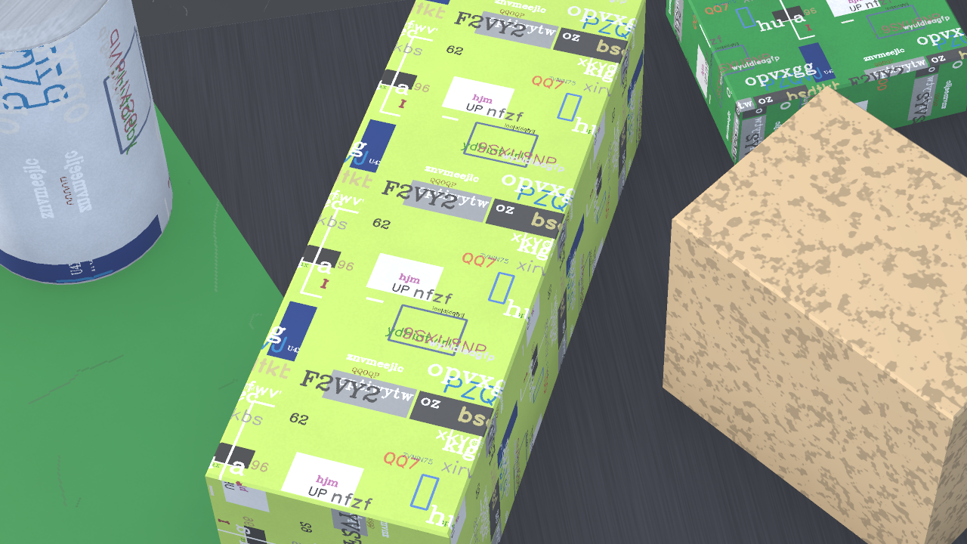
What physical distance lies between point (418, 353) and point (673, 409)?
0.108 metres

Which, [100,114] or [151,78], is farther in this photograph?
[151,78]

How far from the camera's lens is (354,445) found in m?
0.649

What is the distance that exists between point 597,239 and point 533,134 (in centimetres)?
6.2

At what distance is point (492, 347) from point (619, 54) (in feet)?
0.390

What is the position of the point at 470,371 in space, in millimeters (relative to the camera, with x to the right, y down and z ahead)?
(-4, 28, 663)

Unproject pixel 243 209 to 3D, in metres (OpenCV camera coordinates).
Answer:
(-0.081, -0.021, 0.792)

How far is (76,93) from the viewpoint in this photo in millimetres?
702

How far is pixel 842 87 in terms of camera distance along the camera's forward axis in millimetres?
778

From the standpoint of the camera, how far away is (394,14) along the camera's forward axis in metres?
0.844

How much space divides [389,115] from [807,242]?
0.139m

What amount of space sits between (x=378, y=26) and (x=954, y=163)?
0.688 ft

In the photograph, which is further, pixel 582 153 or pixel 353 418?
pixel 582 153

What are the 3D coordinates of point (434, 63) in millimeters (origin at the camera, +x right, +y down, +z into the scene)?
(-15, -65, 734)

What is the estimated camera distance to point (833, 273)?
65.9 centimetres

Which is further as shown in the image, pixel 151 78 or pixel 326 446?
pixel 151 78

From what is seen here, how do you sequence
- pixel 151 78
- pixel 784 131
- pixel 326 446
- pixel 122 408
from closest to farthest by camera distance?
1. pixel 326 446
2. pixel 784 131
3. pixel 122 408
4. pixel 151 78

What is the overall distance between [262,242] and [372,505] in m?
0.169

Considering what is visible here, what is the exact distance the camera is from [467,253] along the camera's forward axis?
2.258ft

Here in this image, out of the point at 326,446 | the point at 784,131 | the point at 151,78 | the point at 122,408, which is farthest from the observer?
the point at 151,78

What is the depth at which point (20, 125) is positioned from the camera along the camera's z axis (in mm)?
705

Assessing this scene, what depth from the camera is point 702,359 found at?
712 mm

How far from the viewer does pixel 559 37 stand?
2.424ft
